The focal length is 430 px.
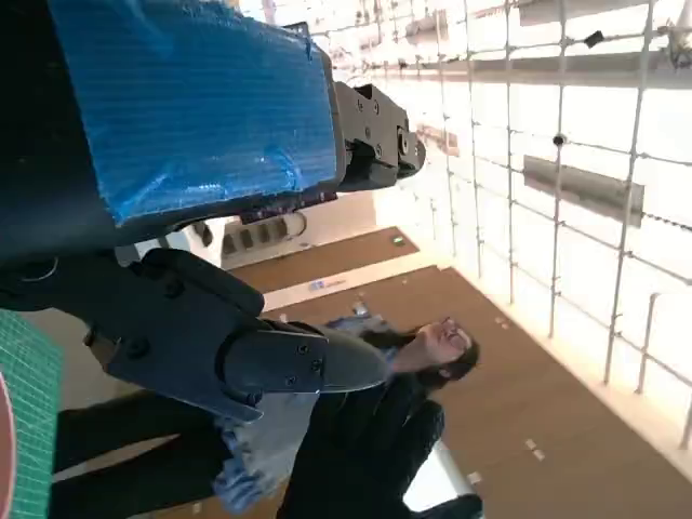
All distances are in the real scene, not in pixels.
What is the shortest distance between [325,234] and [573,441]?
3.241 metres

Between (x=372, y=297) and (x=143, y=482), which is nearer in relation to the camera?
(x=143, y=482)

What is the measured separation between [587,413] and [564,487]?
19.48 inches

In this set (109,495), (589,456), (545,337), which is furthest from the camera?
(545,337)

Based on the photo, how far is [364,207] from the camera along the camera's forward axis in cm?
479.9

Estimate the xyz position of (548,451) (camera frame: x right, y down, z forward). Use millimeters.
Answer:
(988, 916, 2034)

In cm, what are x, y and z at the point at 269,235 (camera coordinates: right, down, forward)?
(-81.6, -29.6, 463.8)

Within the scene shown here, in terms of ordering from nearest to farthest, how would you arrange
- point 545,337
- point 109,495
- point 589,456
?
point 109,495 < point 589,456 < point 545,337

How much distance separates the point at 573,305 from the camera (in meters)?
3.034

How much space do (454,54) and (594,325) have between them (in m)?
2.595

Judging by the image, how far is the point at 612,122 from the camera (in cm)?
251.6

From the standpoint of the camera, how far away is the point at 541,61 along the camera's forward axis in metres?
2.906

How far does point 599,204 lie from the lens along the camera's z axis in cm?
274.1

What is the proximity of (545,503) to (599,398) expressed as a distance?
0.781 m

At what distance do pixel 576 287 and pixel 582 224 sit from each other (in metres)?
0.461

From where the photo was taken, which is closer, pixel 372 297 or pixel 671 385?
pixel 671 385

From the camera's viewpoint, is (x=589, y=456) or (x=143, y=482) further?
(x=589, y=456)

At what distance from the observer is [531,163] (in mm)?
3252

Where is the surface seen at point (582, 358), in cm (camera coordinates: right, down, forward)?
(148.5, 60.1, 262.9)

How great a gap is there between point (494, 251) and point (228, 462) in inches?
131.20

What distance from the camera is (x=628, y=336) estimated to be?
8.717ft

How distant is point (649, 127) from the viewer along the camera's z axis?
2.291 metres

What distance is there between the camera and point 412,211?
516.0 centimetres
